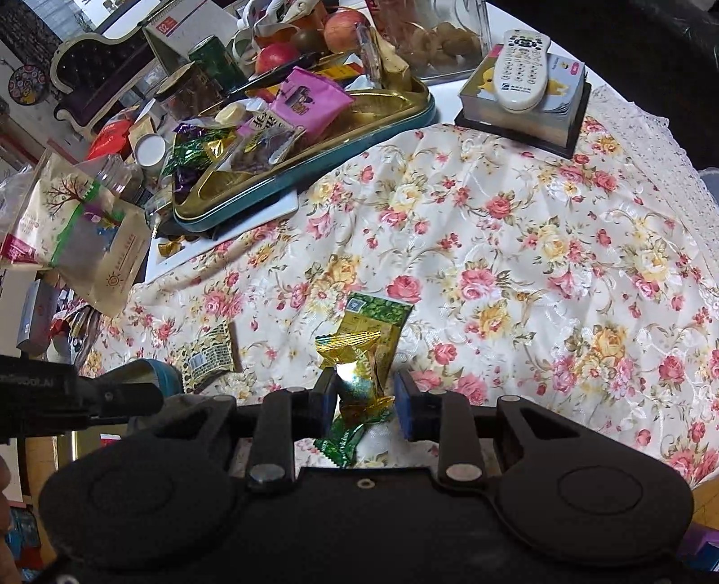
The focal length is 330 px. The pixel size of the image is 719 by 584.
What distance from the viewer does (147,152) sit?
0.378 m

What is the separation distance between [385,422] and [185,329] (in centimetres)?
23.3

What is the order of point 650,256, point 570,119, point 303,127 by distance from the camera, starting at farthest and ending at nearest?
point 303,127, point 570,119, point 650,256

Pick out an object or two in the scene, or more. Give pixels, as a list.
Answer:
- gold candy (359, 377)

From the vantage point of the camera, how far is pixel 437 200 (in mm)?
270

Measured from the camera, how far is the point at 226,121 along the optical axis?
30.6cm

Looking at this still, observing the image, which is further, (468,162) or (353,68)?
(353,68)

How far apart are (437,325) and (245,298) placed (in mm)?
180

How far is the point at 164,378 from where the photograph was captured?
0.271 meters

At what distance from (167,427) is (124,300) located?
40.5cm

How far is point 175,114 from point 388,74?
338mm

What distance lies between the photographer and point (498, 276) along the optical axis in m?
0.236

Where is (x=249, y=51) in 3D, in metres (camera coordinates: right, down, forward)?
(-0.226, -0.464, 0.485)

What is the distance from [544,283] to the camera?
22.1cm

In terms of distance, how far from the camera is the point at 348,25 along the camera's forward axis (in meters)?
0.367

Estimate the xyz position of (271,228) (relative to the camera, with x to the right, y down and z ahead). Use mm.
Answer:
(-97, -67, 321)

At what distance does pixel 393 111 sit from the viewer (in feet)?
1.001

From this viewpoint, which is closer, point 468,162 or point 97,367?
point 468,162
